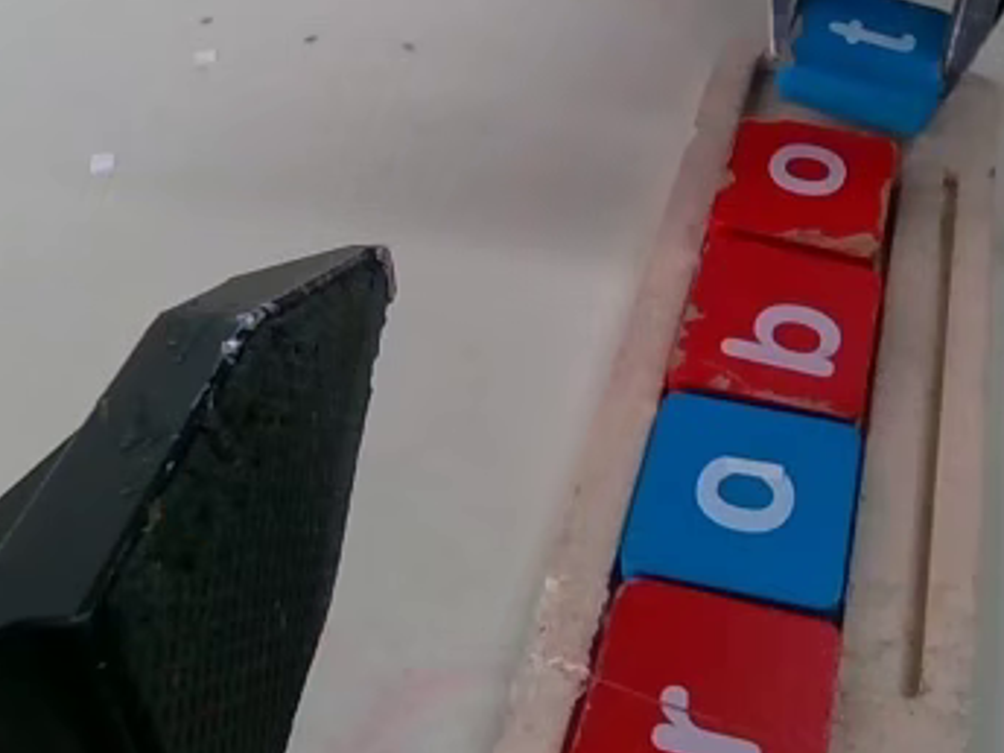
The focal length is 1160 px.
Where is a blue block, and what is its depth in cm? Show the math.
Pixel: (742, 509)
Edges: (639, 481), (851, 521)
Apparent size = √((851 - 639)² + (521 - 481)²) = 216 px
Actual size ≈ 3.1 cm
Distance from the camera = focal length · actual size / apparent size = 1160 · 3.1 / 216 = 16.6 cm
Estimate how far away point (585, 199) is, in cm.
22.2
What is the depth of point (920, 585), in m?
0.16
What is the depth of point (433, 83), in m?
0.24
